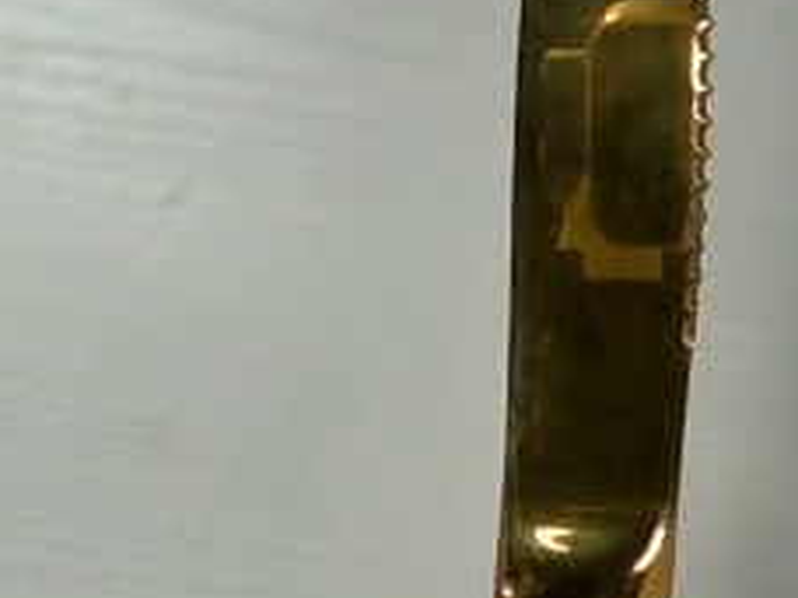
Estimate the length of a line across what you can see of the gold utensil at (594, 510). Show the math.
Real size ≈ 1.5 cm
Edges: (506, 504), (674, 517)
Size in pixels = √((674 - 506)² + (517 - 504)²) = 169 px
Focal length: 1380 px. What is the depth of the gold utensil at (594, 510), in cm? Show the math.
Depth = focal length · real size / size in pixels = 1380 · 1.5 / 169 = 12.2 cm
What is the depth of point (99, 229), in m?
0.24
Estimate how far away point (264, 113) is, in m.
0.24
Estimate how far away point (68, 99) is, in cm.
23.5
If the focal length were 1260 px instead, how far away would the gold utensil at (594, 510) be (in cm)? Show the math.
Depth = focal length · real size / size in pixels = 1260 · 1.5 / 169 = 11.2 cm
